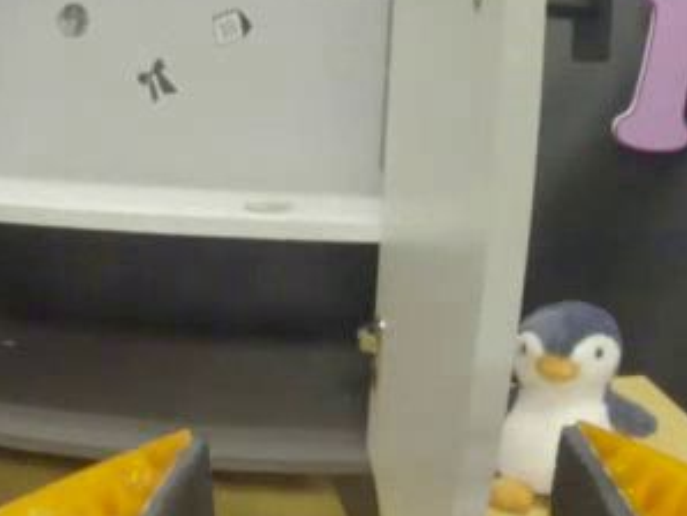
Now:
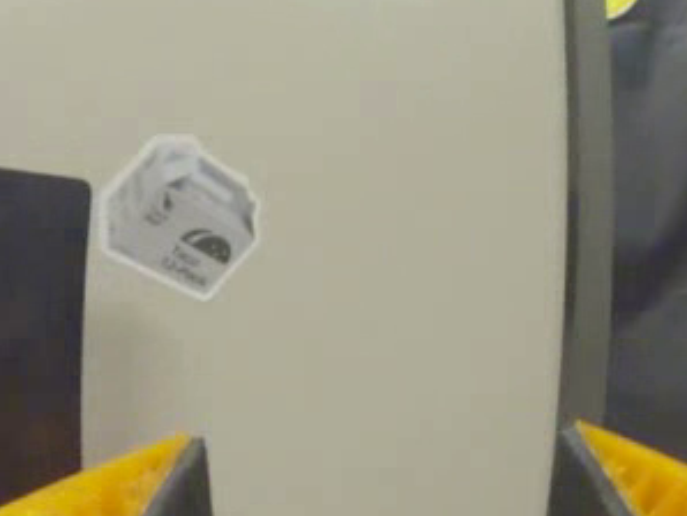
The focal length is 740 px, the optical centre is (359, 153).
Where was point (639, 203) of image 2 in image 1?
out of view
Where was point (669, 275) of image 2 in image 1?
out of view
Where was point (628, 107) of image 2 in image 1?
out of view
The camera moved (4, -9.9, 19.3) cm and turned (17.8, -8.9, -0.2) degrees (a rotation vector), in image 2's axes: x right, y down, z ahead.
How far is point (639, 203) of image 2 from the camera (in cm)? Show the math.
Match in image 1: out of view, so can't triangulate
Estimated depth ≈ 80.9 cm
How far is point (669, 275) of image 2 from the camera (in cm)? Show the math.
Match in image 1: out of view, so can't triangulate
Estimated depth ≈ 78.8 cm
